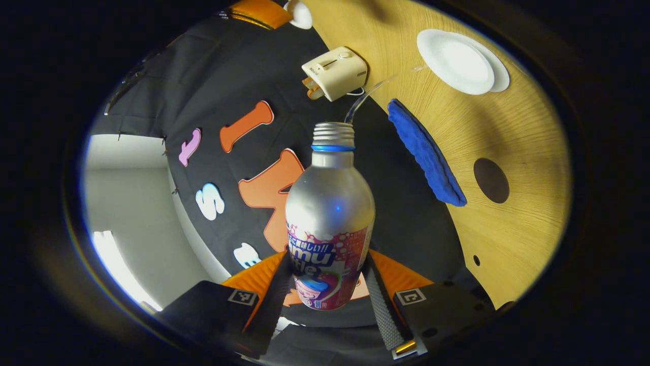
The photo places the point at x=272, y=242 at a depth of 23.8 inches.
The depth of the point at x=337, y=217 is 3.5 inches.
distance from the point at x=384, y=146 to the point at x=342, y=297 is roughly 20.2 inches
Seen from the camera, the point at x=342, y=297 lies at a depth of 4.4 inches.
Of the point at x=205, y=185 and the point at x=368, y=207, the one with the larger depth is the point at x=205, y=185.
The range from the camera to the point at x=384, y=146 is 20.0 inches.
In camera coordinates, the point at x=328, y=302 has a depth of 4.3 inches.
